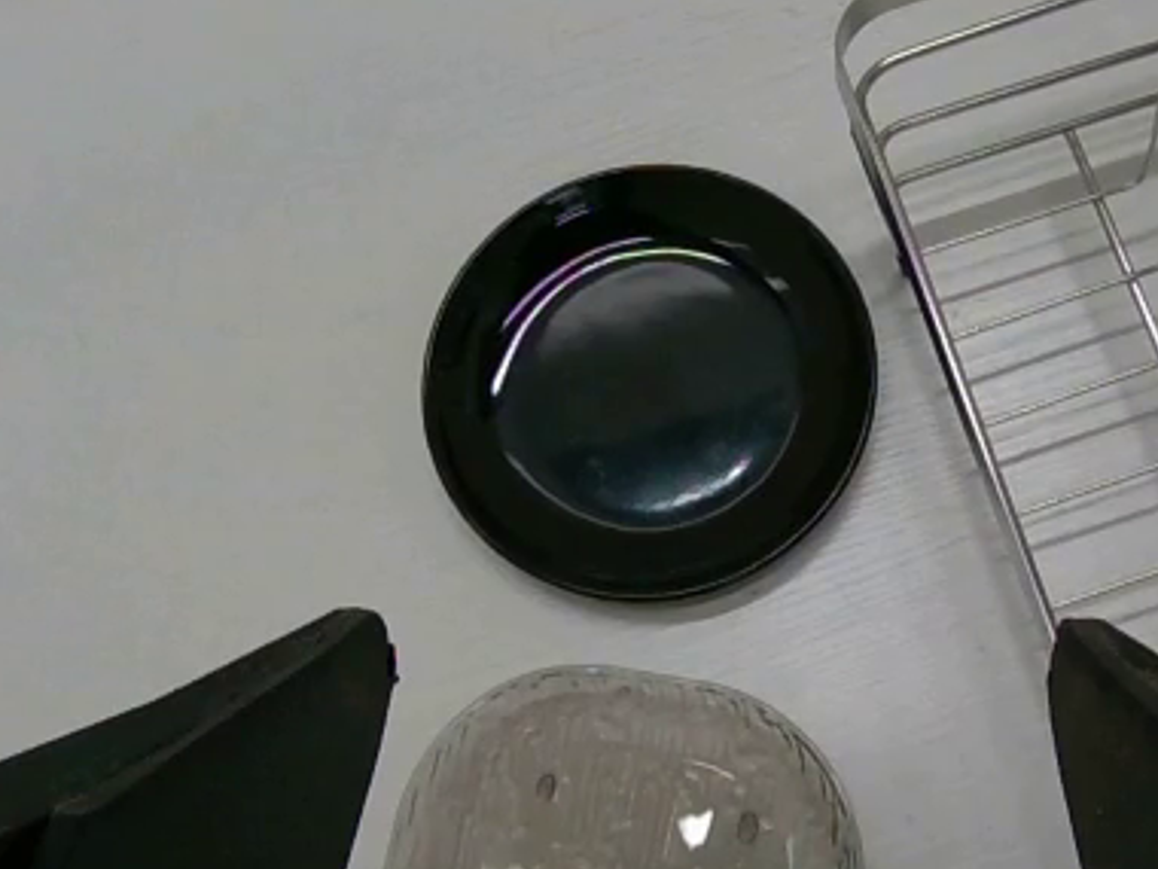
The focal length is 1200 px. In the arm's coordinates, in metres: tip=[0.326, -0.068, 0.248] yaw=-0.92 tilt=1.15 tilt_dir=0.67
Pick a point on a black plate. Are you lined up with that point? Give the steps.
Black plate: pixel (650, 367)
Where the gripper would land if lowered vertically: (781, 760)
Gap right in the image ≈ -0.043 m
Gap up in the image ≈ 0.130 m
Image right, in the arm's axes = (cos(yaw), sin(yaw)) = (cos(-0.92), sin(-0.92)) = (0.606, -0.796)
Image up, in the arm's axes = (-sin(yaw), cos(yaw)) = (0.796, 0.606)
Move = gap right × image right + gap up × image up = -0.043 × (0.606, -0.796) + 0.130 × (0.796, 0.606) = (0.077, 0.113) m
Target = tip + move = (0.326, -0.068) + (0.077, 0.113) = (0.403, 0.045) m
Length of the move = √(0.077² + 0.113²) = 0.137 m
Lined up (within 0.02 m)? 0.137 ≥ 0.02, so no
